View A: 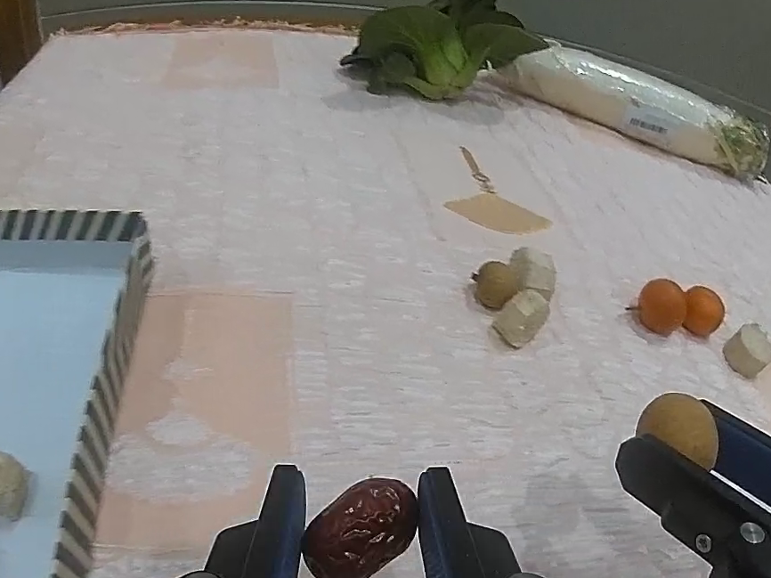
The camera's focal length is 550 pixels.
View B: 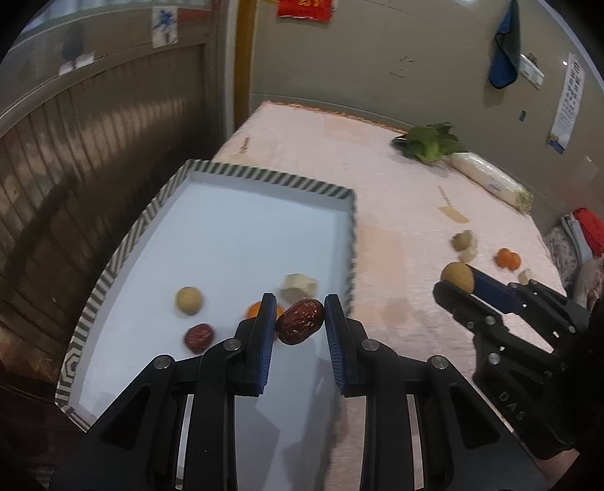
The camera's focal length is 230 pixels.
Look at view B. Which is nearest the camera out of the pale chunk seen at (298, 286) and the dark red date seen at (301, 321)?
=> the dark red date
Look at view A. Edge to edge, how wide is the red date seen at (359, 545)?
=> around 1.8 cm
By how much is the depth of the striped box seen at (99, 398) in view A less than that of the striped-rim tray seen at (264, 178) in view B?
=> 9.0 cm
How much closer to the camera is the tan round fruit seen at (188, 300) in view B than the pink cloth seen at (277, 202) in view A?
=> 14.9 cm
